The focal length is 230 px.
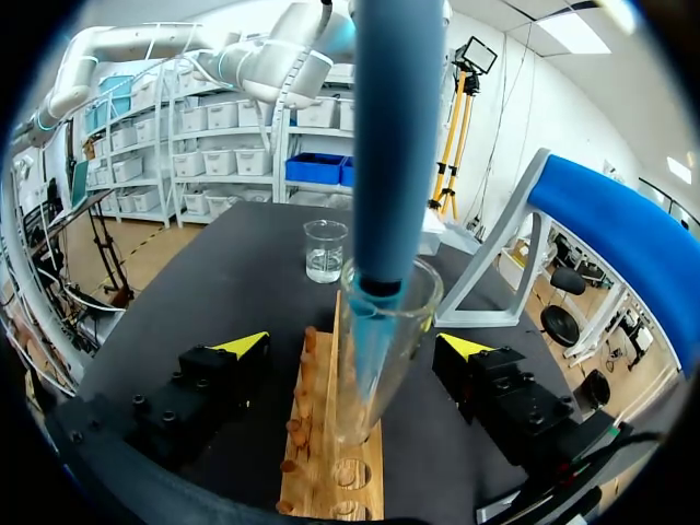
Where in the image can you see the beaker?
[326, 248]

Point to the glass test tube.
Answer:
(377, 339)

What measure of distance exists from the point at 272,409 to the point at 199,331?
0.475ft

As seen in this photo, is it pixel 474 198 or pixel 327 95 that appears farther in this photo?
pixel 474 198

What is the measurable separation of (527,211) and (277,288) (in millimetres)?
360

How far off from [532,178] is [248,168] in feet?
6.352

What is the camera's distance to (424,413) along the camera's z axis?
0.193 meters

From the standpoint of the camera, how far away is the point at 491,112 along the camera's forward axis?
5.695ft

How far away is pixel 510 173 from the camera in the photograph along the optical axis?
2083 millimetres

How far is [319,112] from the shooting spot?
1.390 m

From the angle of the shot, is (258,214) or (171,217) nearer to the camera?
(258,214)

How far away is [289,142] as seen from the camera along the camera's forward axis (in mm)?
1693

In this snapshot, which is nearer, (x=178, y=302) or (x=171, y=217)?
(x=178, y=302)

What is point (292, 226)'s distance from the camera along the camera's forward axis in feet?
1.715

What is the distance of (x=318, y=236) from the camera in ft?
1.181

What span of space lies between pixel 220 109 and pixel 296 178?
3.140 feet

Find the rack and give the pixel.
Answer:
[328,459]

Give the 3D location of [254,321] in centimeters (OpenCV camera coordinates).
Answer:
(-13.3, 8.6, 27.6)

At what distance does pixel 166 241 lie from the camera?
5.490 feet

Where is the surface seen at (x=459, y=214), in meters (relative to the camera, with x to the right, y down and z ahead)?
(1.182, -0.457, 2.376)
